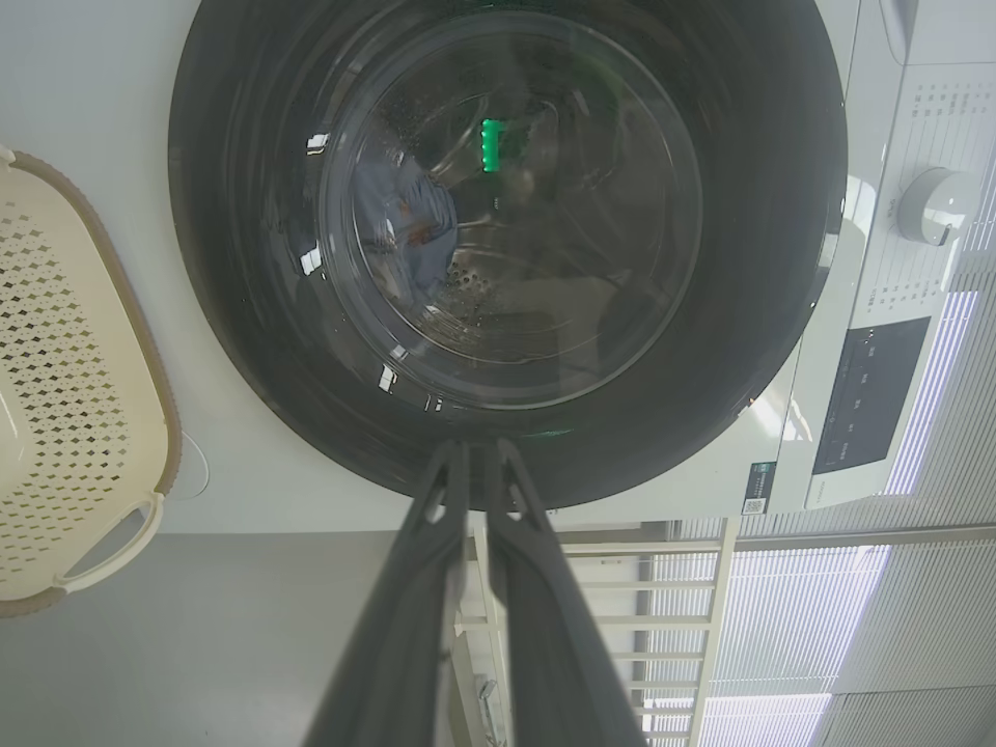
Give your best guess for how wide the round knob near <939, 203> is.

My estimate is 51 mm.

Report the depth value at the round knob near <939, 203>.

The depth is 360 mm.

